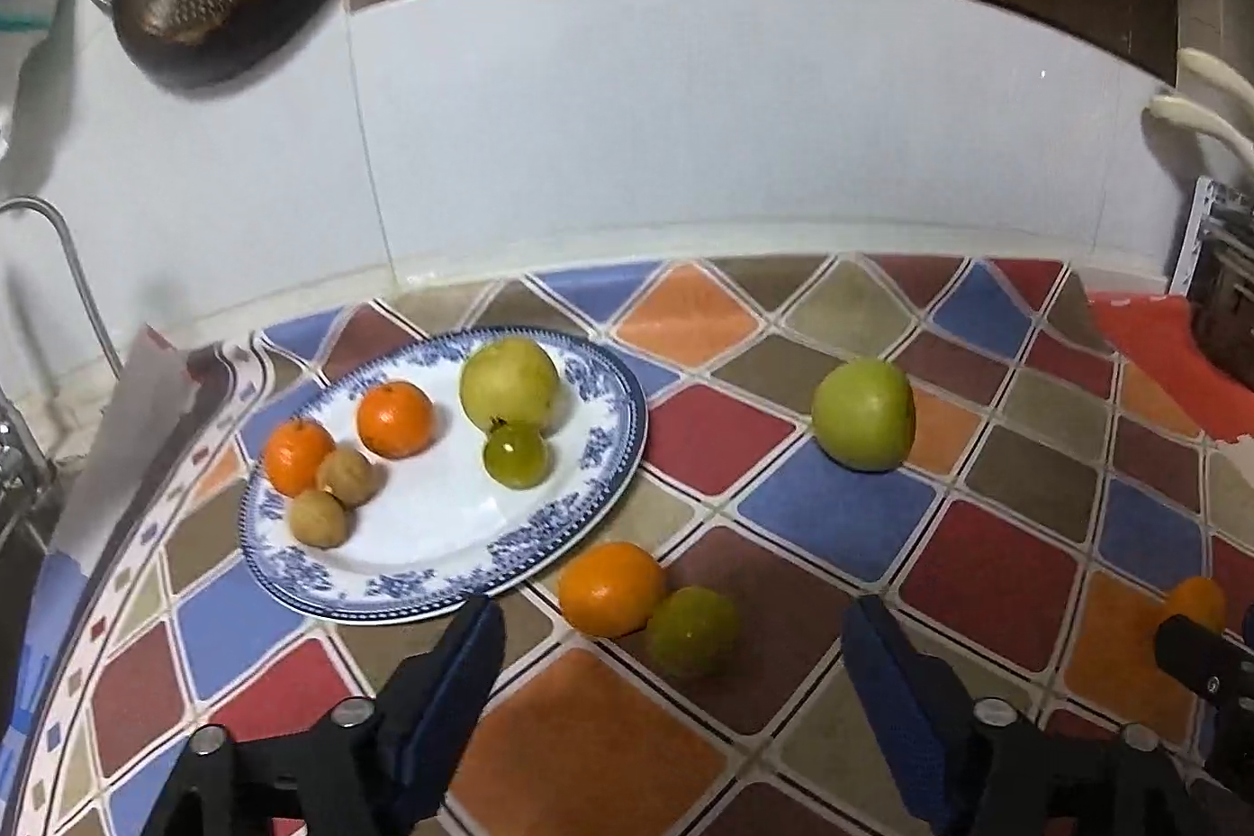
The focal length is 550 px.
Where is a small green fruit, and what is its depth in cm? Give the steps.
Pixel: (866, 400)
Edges: (863, 359), (863, 470)
Size in pixels = 470 - 359 = 111 px
Real size ~ 4.8 cm
Depth = focal length * real size / size in pixels = 550 * 4.8 / 111 = 23.8 cm
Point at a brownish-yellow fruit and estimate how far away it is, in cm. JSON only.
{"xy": [316, 518], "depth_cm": 20.5}
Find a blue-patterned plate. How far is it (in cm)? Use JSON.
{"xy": [446, 534], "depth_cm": 22.0}
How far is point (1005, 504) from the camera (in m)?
0.221
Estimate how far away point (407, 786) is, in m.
0.061
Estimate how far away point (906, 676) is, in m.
0.082
